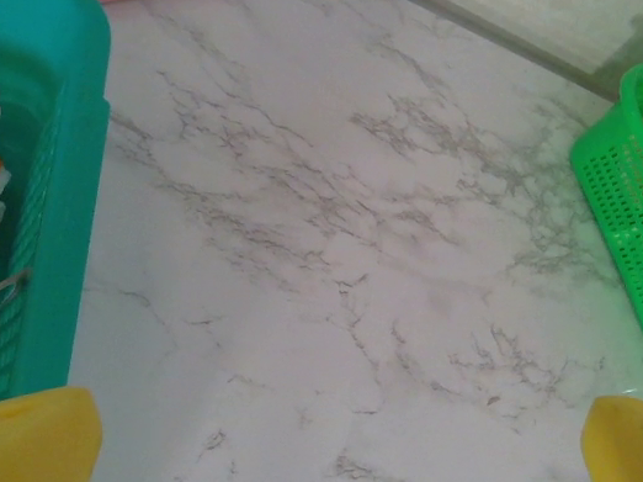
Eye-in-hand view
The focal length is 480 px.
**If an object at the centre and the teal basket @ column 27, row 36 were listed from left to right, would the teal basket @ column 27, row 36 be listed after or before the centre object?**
before

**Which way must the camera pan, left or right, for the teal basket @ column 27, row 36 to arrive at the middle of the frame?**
left

